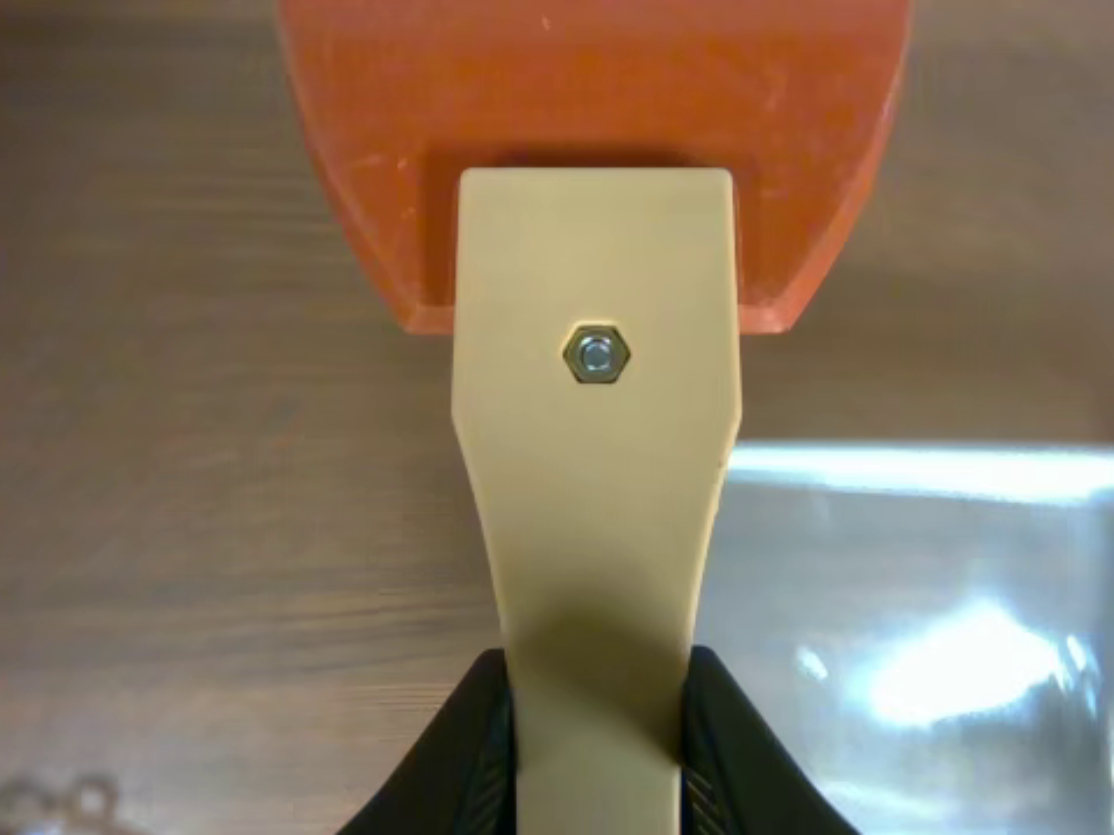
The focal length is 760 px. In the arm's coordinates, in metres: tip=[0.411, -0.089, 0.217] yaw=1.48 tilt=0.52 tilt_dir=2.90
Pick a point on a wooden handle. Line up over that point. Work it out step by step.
Wooden handle: at (594, 245)
Spot straight below the gripper: (597, 687)
Error right in the image ~ -0.003 m
Error up in the image ~ 0.050 m
Image right, in the arm's axes = (cos(yaw), sin(yaw)) = (cos(1.48), sin(1.48)) = (0.091, 0.996)
Image up, in the arm's axes = (-sin(yaw), cos(yaw)) = (-0.996, 0.091)
Move = error right * image right + error up * image up = -0.003 * (0.091, 0.996) + 0.050 * (-0.996, 0.091) = (-0.050, 0.002) m
Goal = tip + move = (0.411, -0.089) + (-0.050, 0.002) = (0.361, -0.087) m
Length of the move = sqrt((-0.050)**2 + 0.002**2) = 0.050 m
Lined up before moving (within 0.02 m)? 0.050 >= 0.02, so no
